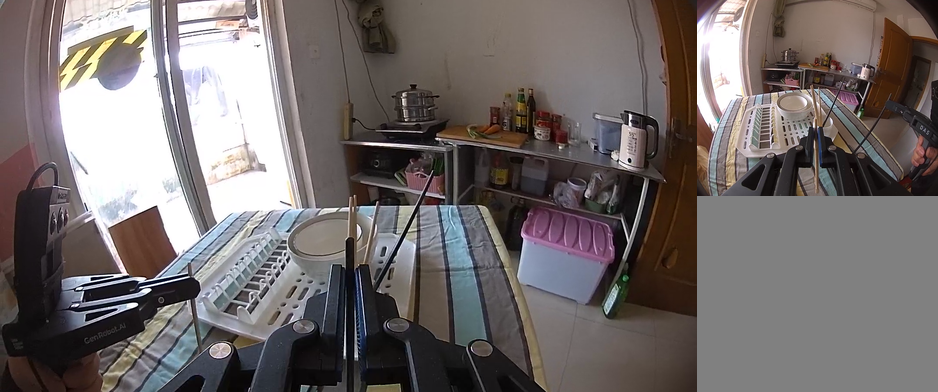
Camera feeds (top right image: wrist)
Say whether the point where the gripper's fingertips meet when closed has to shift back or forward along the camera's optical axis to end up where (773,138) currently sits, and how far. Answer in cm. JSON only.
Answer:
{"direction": "forward", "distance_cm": 13.9}

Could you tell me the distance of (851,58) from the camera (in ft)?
4.814

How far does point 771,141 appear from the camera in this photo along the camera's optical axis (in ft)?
0.909

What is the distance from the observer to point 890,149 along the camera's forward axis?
1.036m

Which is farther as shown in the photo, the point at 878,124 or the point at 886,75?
the point at 878,124

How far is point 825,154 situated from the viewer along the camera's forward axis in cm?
7.3

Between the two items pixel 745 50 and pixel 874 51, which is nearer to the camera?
pixel 745 50

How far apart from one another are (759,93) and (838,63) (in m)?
1.520

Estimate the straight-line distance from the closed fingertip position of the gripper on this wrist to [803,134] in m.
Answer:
0.221

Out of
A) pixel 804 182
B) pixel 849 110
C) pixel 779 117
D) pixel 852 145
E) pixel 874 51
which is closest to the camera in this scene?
pixel 804 182

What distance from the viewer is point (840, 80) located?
1708 mm

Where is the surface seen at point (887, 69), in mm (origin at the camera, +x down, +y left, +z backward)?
(-600, -1193, -1130)

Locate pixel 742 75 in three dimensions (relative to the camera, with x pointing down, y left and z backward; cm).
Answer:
(-43.8, 109.6, -98.7)

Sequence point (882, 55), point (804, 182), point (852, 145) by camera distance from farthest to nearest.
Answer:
point (882, 55) > point (852, 145) > point (804, 182)

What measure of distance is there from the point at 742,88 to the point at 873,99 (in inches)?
88.70

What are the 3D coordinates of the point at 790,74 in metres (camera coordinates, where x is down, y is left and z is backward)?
(-0.492, 0.411, -1.374)

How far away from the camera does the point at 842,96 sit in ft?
4.953

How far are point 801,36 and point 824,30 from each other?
43.0 cm

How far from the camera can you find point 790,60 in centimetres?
132.4

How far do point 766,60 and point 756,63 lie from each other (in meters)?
0.250

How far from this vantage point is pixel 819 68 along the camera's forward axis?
124.0 cm

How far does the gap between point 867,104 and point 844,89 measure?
1.702 feet

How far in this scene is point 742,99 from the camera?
458 millimetres

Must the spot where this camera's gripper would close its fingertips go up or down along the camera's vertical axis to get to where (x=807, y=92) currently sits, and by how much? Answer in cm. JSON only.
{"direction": "up", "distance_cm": 12.1}

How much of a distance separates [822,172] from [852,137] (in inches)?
7.96

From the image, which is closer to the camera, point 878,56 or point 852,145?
point 852,145

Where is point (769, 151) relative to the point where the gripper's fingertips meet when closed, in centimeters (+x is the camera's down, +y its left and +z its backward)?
(11.3, 15.0, -11.2)
